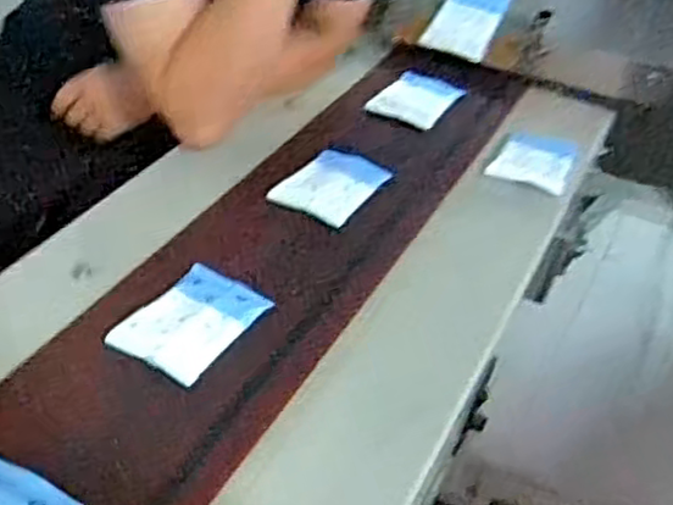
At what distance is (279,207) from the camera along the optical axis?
2.887 ft

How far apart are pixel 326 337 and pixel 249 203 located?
0.777 ft

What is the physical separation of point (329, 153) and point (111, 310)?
0.363 m

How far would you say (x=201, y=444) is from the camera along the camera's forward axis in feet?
2.011

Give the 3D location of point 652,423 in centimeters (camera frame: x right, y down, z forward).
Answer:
(57.4, 32.3, 157.1)

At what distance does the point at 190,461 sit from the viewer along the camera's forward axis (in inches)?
23.85

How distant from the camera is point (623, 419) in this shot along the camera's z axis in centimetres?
161.8

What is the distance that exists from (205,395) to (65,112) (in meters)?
0.542

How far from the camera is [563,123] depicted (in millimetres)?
1129

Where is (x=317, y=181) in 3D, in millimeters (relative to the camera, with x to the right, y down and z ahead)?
(-25, -74, 913)

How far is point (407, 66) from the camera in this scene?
118.4 centimetres

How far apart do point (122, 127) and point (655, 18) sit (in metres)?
0.803

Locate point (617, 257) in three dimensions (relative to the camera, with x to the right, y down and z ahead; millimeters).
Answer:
(434, 16, 1371)

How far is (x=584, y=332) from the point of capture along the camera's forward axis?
1.516 metres

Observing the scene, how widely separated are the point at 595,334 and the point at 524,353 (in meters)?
0.189

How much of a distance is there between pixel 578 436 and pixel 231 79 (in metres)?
1.155

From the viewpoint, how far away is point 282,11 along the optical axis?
35.27 inches

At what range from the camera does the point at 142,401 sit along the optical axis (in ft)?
2.074
